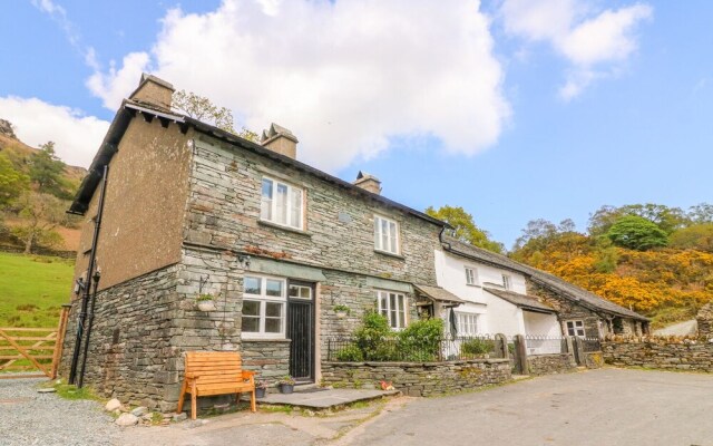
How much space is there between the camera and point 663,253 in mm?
39344

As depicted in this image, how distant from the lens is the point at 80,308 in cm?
1378

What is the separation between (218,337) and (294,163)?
17.3ft

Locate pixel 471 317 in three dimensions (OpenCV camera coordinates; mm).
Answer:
(5286, 4316, 18562)

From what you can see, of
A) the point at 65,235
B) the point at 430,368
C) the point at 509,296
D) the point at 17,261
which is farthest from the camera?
the point at 65,235

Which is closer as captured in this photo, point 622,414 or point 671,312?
point 622,414

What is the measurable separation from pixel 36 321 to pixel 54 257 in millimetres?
24800

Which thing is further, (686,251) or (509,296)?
(686,251)

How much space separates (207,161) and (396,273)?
773 centimetres

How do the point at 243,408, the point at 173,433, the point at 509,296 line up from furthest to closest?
the point at 509,296, the point at 243,408, the point at 173,433

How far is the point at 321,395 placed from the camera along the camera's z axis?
9297mm

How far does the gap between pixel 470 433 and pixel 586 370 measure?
1342cm

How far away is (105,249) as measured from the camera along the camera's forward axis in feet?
43.1

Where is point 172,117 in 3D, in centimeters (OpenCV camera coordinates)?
(-456, -260, 1001)

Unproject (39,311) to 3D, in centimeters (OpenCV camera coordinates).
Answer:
(-1952, 545, 2494)

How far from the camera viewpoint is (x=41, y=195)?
1914 inches

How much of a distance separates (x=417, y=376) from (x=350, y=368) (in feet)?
5.97

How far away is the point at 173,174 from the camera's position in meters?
10.3

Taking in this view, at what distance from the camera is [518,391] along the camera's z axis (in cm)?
1108

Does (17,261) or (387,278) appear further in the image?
(17,261)

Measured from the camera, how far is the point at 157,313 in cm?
915

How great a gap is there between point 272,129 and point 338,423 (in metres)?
9.72

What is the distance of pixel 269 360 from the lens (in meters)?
9.95
